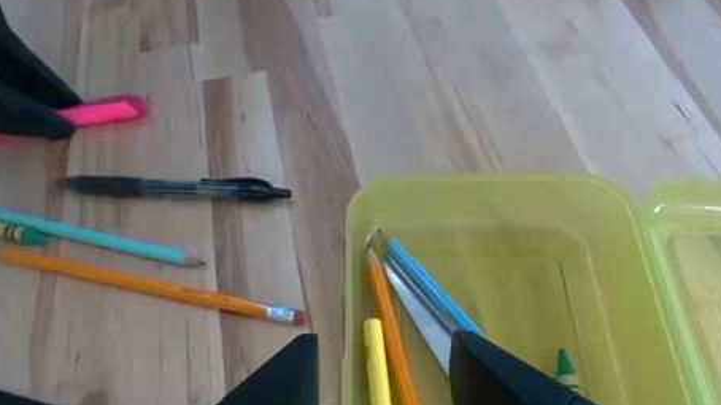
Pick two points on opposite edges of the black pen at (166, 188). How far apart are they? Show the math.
Physical size ~ 13.7 cm
Edges: (62, 187), (286, 190)
Size in pixels = sqrt((286 - 62)**2 + (190 - 187)**2) = 224 px
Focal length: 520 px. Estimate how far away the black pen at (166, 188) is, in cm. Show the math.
Depth = focal length * physical size / size in pixels = 520 * 13.7 / 224 = 31.8 cm
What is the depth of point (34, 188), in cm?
31.1
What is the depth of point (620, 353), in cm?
24.4
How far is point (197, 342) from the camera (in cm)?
26.0
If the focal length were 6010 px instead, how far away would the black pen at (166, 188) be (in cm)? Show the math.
Depth = focal length * physical size / size in pixels = 6010 * 13.7 / 224 = 367.6 cm
